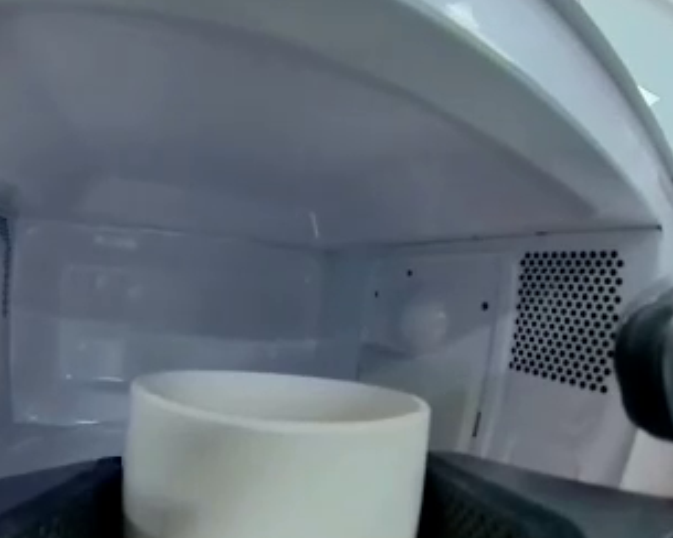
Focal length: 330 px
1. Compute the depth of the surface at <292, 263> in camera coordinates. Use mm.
about 312 mm
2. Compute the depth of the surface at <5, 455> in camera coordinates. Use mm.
about 141 mm
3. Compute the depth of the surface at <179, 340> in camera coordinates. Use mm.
about 264 mm
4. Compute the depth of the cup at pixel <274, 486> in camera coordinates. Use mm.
about 47 mm
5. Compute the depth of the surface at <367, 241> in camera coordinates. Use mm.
about 258 mm
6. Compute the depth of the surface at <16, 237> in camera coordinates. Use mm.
about 192 mm
